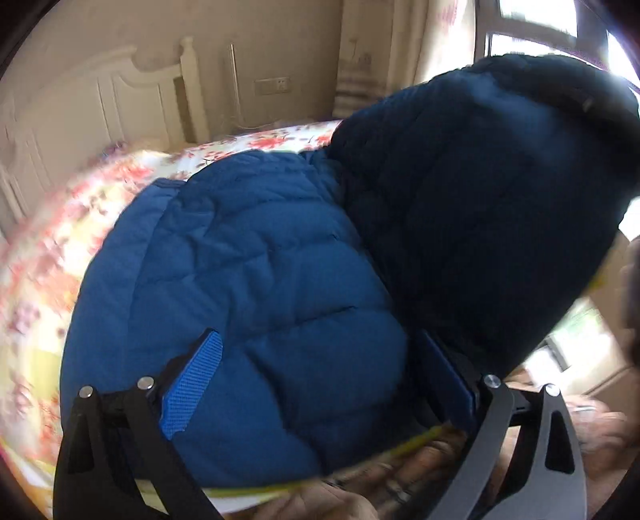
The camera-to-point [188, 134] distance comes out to 0.96 m.
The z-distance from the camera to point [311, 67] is 0.97 m.
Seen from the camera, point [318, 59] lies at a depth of 0.94 m.
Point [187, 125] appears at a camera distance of 0.93 m.
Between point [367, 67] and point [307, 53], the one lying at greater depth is point [307, 53].
